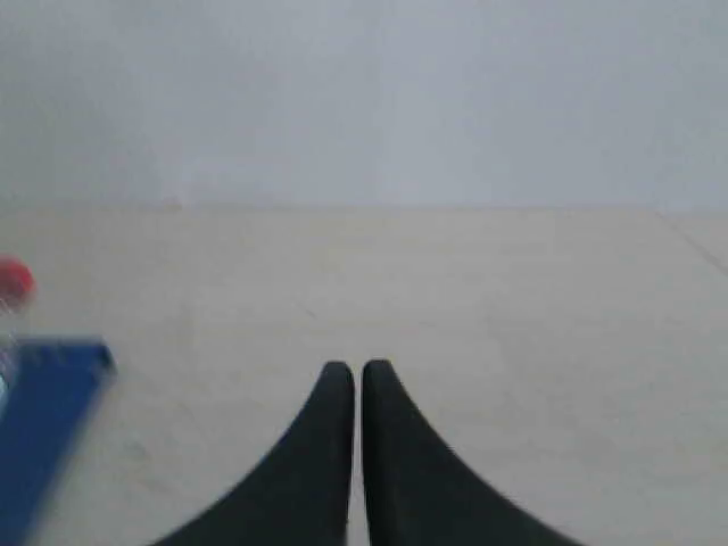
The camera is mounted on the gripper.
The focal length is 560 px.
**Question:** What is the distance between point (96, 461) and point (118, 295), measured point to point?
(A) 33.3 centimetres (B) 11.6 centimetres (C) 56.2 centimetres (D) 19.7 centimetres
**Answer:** D

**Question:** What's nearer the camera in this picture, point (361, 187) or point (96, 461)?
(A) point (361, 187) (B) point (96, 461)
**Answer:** B

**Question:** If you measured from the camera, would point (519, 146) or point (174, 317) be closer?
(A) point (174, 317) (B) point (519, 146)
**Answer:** A

